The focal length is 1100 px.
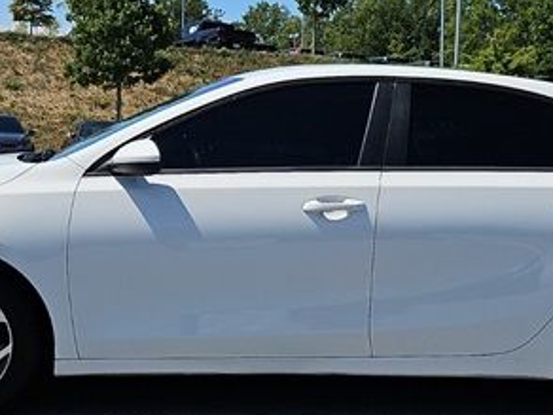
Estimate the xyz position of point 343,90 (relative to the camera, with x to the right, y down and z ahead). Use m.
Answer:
(0.31, -0.53, 5.01)

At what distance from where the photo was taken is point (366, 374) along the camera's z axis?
4.85 m

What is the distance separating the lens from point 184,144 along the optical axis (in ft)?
16.0

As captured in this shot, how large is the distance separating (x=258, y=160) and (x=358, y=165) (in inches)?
17.7

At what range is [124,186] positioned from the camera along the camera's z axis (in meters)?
4.76

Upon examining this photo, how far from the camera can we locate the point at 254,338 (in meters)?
4.76

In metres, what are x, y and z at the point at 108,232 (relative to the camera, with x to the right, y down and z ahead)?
(-0.71, 0.11, 4.70)

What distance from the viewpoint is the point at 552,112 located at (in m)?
5.08

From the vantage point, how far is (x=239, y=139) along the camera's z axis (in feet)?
16.1

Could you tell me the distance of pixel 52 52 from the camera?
42.7m

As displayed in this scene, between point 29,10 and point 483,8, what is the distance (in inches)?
1196

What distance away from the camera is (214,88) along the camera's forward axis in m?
5.06

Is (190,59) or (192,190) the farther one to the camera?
(190,59)

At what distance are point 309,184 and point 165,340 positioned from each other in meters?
0.92

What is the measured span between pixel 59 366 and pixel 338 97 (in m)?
1.72

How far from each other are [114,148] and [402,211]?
4.22 feet

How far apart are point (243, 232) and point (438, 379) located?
175cm

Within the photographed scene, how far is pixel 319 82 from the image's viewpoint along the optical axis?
5.01m

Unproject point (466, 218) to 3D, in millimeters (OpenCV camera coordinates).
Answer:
(839, 50, 4819)
